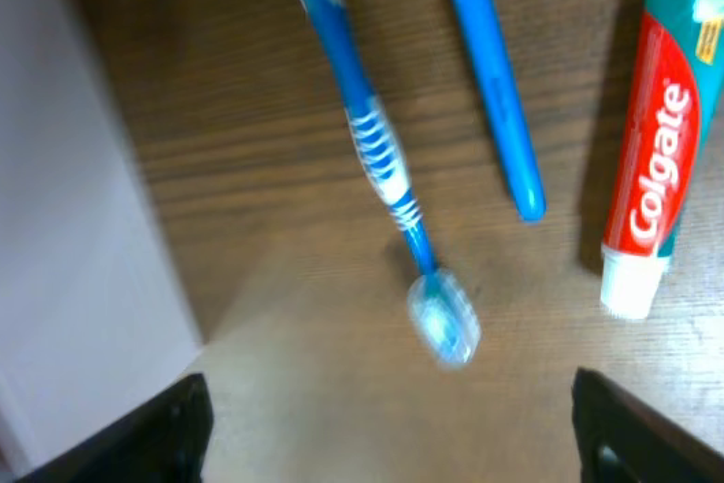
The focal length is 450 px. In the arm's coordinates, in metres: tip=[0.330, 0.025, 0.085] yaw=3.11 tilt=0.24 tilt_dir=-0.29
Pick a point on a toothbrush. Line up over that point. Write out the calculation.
Toothbrush: pixel (523, 159)
Spot straight below the gripper: (435, 237)
Error right in the picture ≈ 0.030 m
Error up in the picture ≈ 0.036 m
Picture right, in the arm's axes = (cos(yaw), sin(yaw)) = (cos(3.11), sin(3.11)) = (-1.000, 0.032)
Picture up, in the arm's axes = (-sin(yaw), cos(yaw)) = (-0.032, -1.000)
Move = error right · picture right + error up · picture up = 0.030 · (-1.000, 0.032) + 0.036 · (-0.032, -1.000) = (-0.031, -0.035) m
Target = tip + move = (0.330, 0.025) + (-0.031, -0.035) = (0.299, -0.010) m
Length of the move = √((-0.031)² + (-0.035)²) = 0.047 m
Already lined up (within 0.02 m)? 0.047 ≥ 0.02, so no
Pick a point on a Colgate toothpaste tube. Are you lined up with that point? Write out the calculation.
Colgate toothpaste tube: pixel (693, 18)
Spot straight below the gripper: (435, 237)
Error right in the picture ≈ 0.071 m
Error up in the picture ≈ 0.078 m
Picture right, in the arm's axes = (cos(yaw), sin(yaw)) = (cos(3.11), sin(3.11)) = (-1.000, 0.032)
Picture up, in the arm's axes = (-sin(yaw), cos(yaw)) = (-0.032, -1.000)
Move = error right · picture right + error up · picture up = 0.071 · (-1.000, 0.032) + 0.078 · (-0.032, -1.000) = (-0.073, -0.076) m
Target = tip + move = (0.330, 0.025) + (-0.073, -0.076) = (0.257, -0.051) m
Length of the move = √((-0.073)² + (-0.076)²) = 0.105 m
Lined up (within 0.02 m)? 0.105 ≥ 0.02, so no
